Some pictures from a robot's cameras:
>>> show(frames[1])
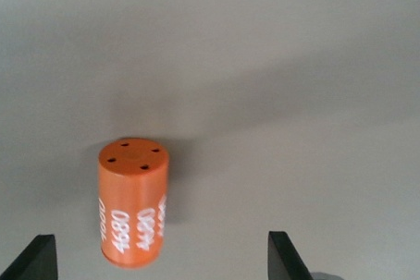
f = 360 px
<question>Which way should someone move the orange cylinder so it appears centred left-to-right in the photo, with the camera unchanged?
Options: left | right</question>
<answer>right</answer>
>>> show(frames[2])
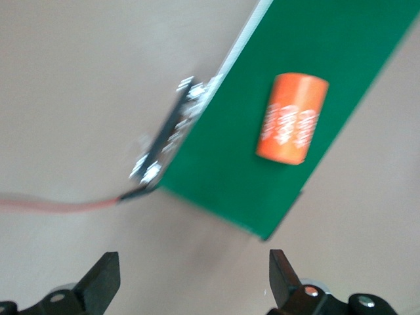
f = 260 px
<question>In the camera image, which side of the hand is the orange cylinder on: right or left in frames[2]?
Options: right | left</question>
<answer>right</answer>
